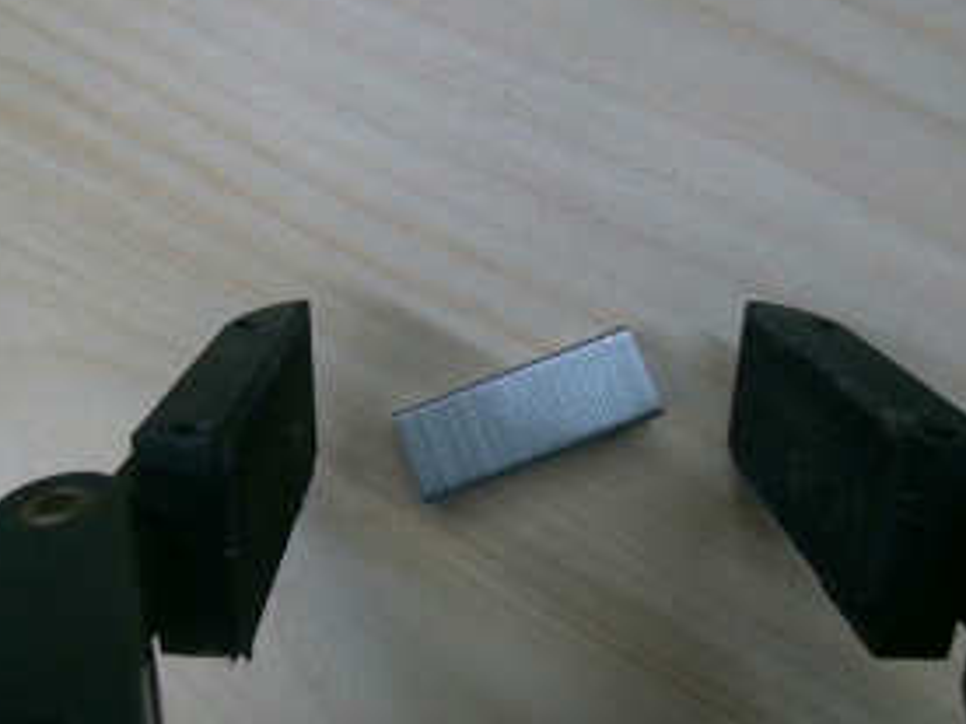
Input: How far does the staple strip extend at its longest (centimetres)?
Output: 3.3 cm
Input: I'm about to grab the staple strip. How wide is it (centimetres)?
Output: 1.2 cm
